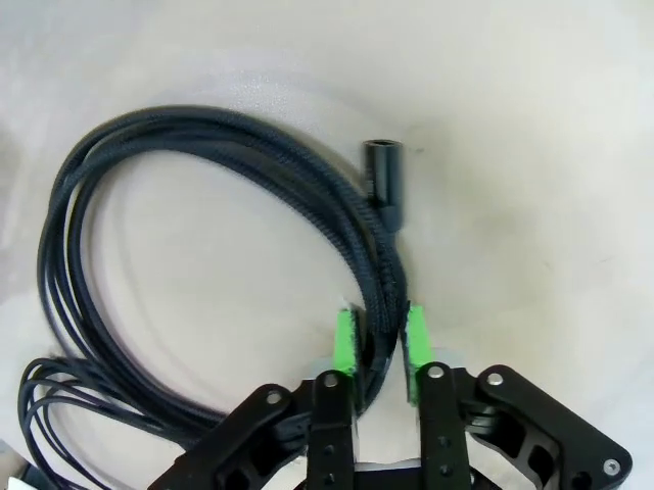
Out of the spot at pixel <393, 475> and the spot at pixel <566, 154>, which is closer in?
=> The spot at pixel <393, 475>.
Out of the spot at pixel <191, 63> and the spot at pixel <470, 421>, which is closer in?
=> The spot at pixel <470, 421>.
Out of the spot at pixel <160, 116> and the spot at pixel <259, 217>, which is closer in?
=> The spot at pixel <160, 116>.
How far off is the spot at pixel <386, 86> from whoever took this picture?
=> 12.1 cm.
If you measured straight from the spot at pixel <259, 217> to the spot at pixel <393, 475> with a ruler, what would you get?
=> 10.1 cm.
